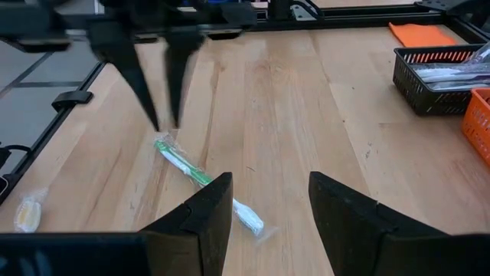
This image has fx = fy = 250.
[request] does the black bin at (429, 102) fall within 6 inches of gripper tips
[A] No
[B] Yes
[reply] A
